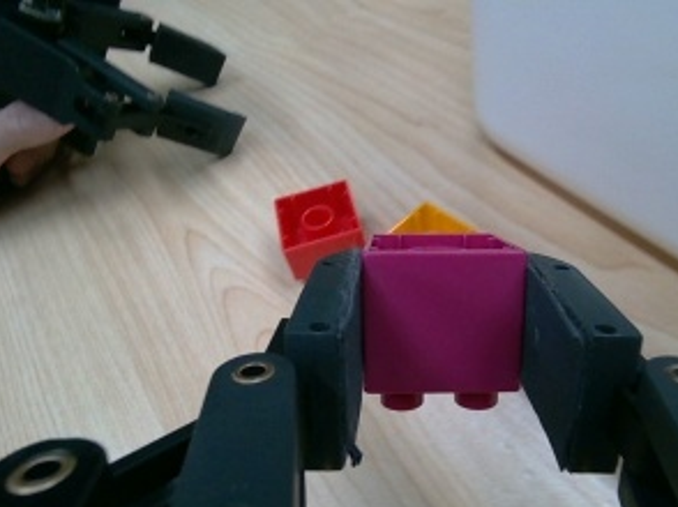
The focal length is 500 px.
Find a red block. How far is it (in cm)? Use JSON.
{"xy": [321, 231], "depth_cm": 19.8}
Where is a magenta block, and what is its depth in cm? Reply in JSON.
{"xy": [443, 280], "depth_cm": 9.3}
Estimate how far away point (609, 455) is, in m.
0.078
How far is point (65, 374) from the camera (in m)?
0.195
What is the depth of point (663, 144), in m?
0.157
